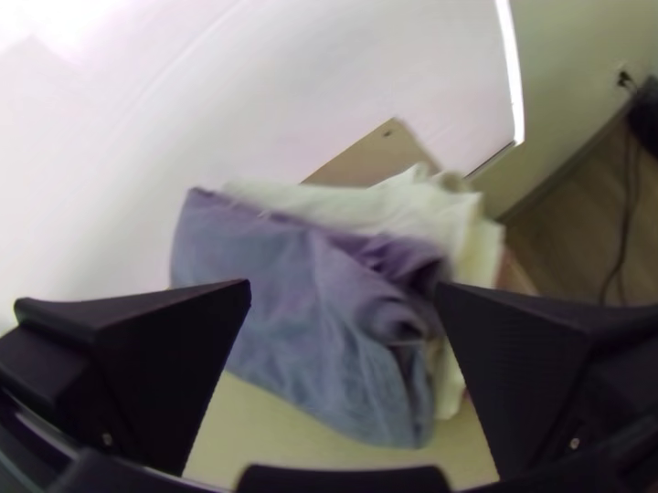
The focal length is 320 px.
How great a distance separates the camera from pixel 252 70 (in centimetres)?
34.0

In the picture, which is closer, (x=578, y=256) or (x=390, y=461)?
(x=390, y=461)

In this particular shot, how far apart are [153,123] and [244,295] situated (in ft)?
1.168

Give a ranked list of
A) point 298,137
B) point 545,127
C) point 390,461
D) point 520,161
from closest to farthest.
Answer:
point 390,461
point 298,137
point 545,127
point 520,161

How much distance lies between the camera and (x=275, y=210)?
0.302 m

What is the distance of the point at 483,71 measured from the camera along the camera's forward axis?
17.65 inches

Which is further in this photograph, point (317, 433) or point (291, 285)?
point (317, 433)

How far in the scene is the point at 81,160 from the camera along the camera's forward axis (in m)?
0.329

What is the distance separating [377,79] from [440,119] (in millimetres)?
164

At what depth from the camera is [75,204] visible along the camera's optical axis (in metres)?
0.377

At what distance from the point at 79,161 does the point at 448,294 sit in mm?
475

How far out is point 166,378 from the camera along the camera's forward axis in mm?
64

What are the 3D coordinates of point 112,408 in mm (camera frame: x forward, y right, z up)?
(46, -44, -34)

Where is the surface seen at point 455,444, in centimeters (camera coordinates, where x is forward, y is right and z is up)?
(21.0, 10.2, -17.1)

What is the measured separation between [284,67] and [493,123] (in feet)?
1.522

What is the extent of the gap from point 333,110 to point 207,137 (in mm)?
186

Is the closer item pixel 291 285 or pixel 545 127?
pixel 291 285

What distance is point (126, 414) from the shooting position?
0.163 ft

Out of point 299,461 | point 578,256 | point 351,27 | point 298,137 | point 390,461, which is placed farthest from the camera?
point 578,256

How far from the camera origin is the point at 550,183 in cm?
87.2

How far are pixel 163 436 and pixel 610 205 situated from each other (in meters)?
1.296

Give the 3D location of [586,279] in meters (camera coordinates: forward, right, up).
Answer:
(0.793, 0.858, -0.144)

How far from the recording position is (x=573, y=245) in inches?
33.06
